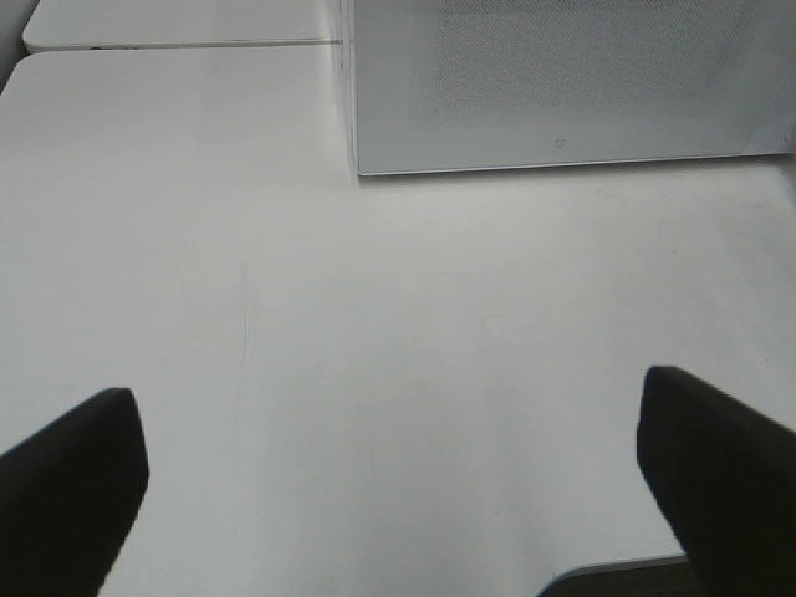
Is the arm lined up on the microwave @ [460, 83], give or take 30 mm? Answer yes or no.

No.

